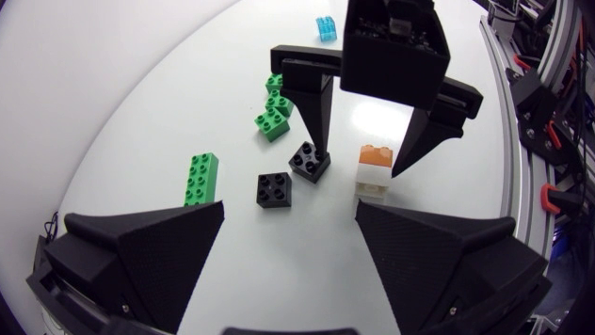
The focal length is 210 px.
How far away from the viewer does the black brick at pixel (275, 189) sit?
20.7 centimetres
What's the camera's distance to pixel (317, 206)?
21.2 centimetres
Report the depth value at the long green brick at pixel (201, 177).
23.5 centimetres
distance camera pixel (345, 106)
26.5 centimetres
